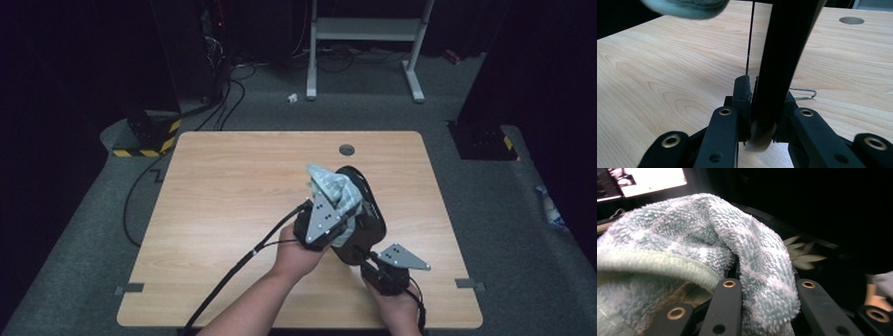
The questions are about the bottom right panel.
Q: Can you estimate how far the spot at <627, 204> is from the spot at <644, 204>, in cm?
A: It's about 13.4 cm.
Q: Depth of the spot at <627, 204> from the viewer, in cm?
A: The camera is 142.4 cm from the spot at <627, 204>.
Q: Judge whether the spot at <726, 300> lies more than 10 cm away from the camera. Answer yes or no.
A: no
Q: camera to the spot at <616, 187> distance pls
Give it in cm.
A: Approximately 129.8 cm.
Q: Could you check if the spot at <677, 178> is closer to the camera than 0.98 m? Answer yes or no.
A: no
